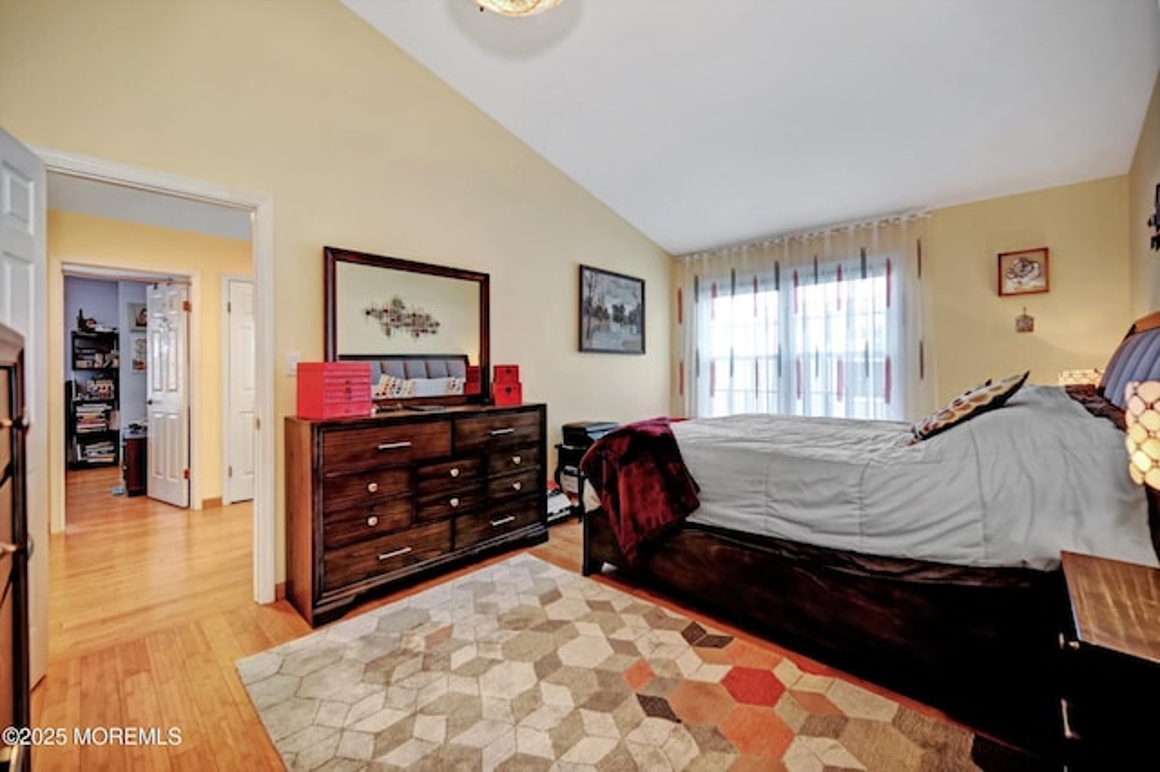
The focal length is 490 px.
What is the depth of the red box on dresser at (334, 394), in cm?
245.1
